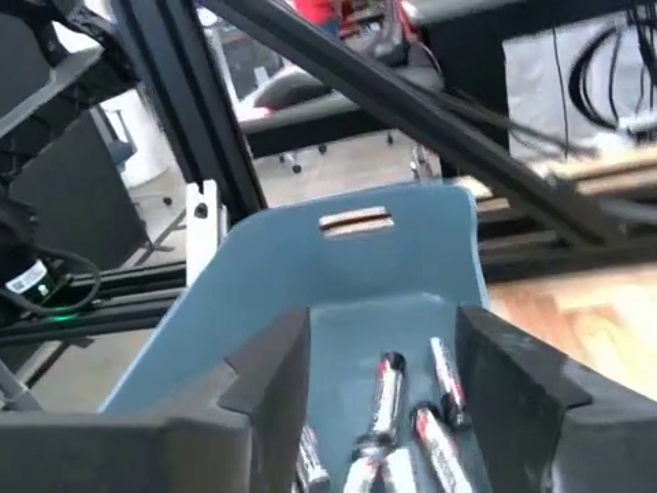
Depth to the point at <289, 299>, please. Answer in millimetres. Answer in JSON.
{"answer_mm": 299}
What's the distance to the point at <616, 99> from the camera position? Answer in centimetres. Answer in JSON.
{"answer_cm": 103.1}
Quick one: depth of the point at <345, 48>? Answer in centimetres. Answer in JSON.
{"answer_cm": 23.0}
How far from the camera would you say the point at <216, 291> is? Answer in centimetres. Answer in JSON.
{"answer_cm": 23.9}
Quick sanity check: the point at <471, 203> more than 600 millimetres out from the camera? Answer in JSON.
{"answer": false}
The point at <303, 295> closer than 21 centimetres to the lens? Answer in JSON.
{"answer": false}
